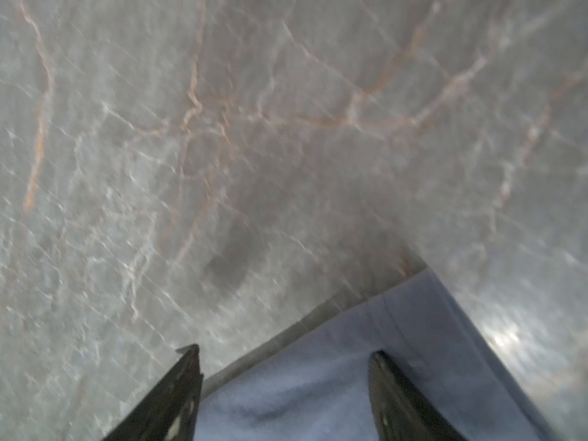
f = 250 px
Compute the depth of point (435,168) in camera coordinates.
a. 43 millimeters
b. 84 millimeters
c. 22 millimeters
b. 84 millimeters
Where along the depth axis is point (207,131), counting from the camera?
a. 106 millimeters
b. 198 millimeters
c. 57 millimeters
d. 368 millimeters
a. 106 millimeters
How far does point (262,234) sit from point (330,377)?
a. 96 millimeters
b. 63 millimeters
b. 63 millimeters
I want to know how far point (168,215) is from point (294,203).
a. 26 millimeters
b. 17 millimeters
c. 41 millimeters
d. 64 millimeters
d. 64 millimeters
